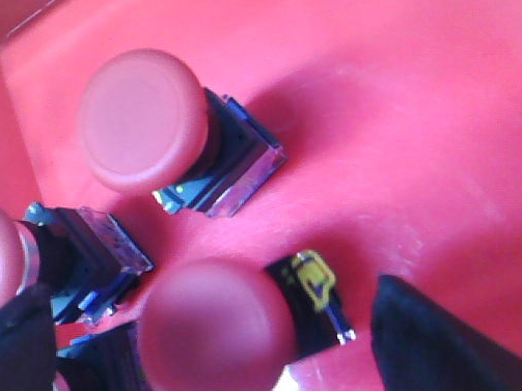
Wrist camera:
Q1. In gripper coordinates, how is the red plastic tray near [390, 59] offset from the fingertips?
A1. 2.4 in to the right, 1.8 in up and 3.6 in forward

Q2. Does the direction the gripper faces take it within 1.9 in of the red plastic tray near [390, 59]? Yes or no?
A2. No

